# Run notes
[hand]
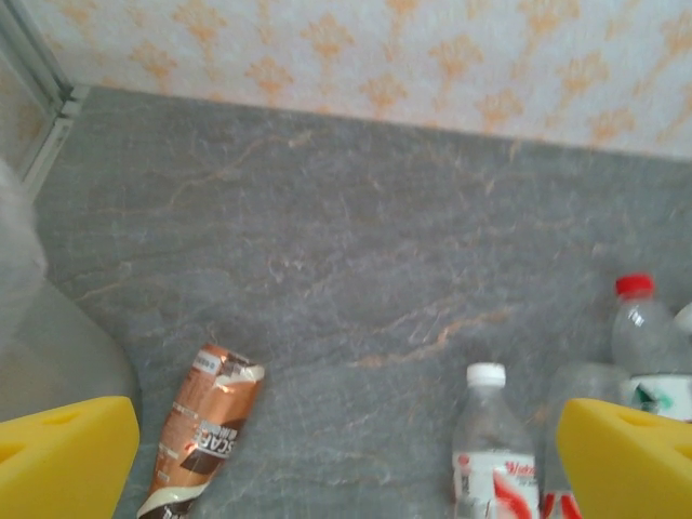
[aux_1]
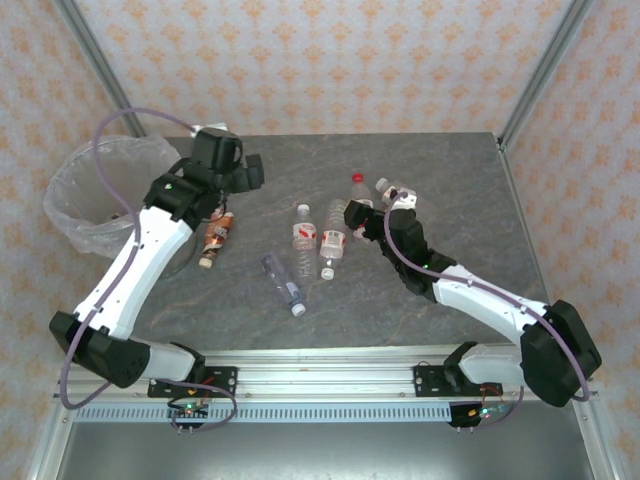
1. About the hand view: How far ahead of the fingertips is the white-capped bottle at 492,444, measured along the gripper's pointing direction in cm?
16
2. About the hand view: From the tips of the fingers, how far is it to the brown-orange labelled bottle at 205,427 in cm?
26
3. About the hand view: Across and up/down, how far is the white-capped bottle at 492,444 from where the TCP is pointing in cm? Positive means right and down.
(+11, +20)
